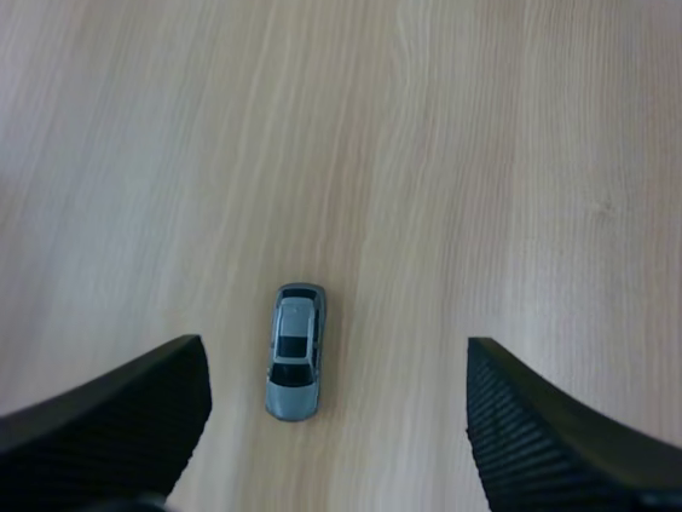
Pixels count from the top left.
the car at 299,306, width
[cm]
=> I'd estimate 2.5 centimeters.
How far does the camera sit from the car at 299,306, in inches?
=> Looks like 9.2 inches.
